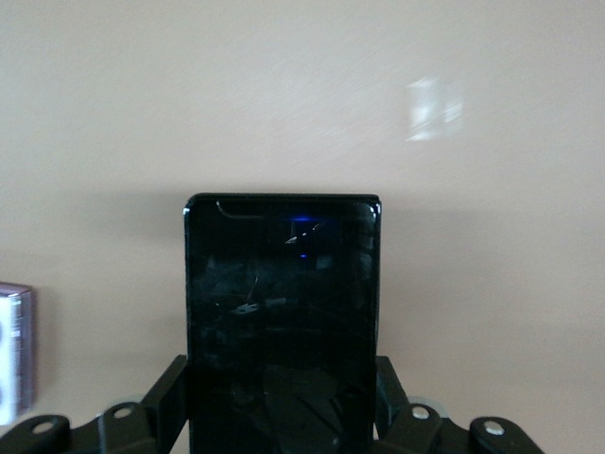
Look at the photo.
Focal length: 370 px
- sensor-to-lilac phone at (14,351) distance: 8.3 inches
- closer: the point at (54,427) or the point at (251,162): the point at (54,427)
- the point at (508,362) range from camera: 8.9 inches
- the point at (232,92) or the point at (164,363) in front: the point at (232,92)
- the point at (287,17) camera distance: 7.4 inches
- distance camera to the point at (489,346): 8.8 inches
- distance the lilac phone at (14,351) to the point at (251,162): 7.0 inches
